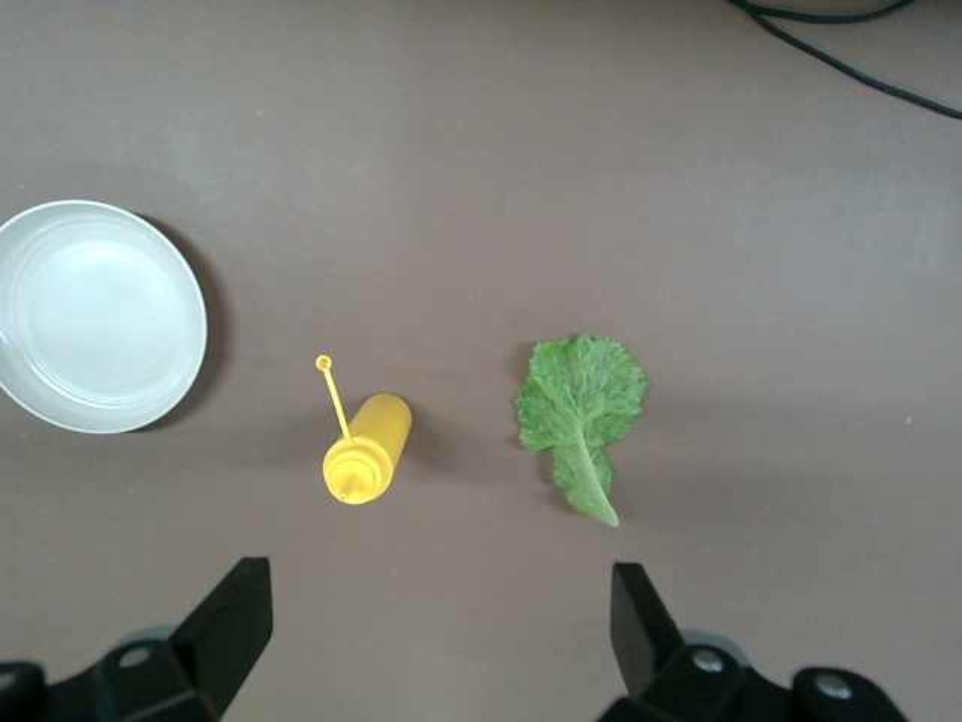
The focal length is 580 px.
Between the yellow squeeze bottle seen at (359,453) and the green lettuce leaf seen at (579,414), the end-of-arm tool is nearest to the yellow squeeze bottle.
